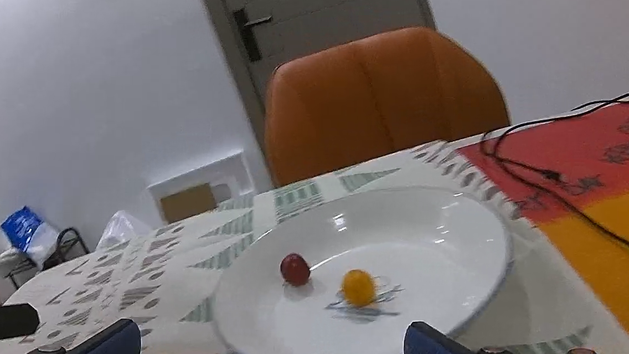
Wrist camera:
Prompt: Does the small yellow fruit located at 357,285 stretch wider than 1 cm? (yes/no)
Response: Yes.

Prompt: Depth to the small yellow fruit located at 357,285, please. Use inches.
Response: 10.6 in.

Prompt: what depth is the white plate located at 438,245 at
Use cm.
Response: 29.1 cm.

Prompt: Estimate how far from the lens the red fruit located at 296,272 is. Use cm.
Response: 31.4 cm.

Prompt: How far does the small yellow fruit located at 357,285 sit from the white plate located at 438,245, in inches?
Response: 2.9 in.

